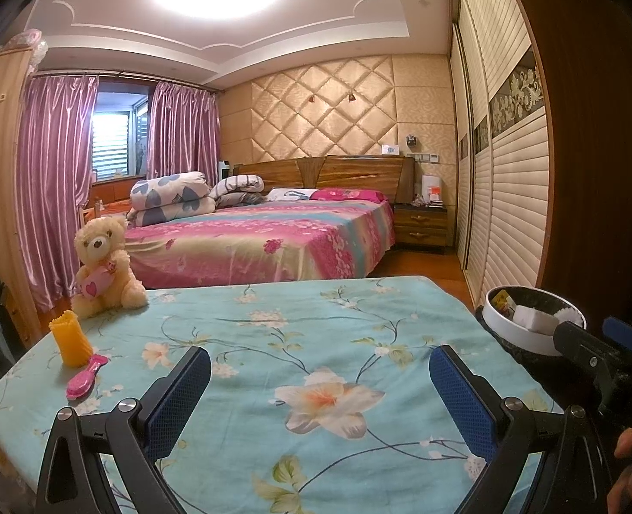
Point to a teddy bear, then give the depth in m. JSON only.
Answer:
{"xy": [102, 273], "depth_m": 0.438}

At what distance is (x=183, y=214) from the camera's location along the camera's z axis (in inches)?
66.50

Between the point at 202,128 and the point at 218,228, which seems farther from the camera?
the point at 202,128

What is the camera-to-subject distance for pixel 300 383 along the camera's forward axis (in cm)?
27.8

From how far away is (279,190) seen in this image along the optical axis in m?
2.49

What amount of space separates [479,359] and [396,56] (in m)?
2.99

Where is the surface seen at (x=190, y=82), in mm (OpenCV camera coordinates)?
(-1457, -2047, 2433)

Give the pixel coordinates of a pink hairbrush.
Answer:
(86,377)

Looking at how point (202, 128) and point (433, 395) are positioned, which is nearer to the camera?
point (433, 395)

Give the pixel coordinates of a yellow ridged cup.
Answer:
(70, 337)

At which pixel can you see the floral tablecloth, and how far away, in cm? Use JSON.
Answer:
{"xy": [272, 329], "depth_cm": 39.4}

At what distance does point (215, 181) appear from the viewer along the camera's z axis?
2974 mm

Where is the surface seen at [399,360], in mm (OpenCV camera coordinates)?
(102, 125, 303)

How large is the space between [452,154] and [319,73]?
1645mm

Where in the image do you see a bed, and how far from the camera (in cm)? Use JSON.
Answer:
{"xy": [264, 244], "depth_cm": 92.4}

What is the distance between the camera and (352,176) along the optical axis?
2.41 meters

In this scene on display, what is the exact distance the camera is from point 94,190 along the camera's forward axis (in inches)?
75.28

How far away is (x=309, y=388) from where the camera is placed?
0.27 metres

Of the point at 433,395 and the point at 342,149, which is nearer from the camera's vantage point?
the point at 433,395

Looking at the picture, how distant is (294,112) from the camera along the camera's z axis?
2677 millimetres

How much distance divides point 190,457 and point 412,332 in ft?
1.05

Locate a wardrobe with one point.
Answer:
(514, 217)

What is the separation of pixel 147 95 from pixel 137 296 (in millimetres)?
2971
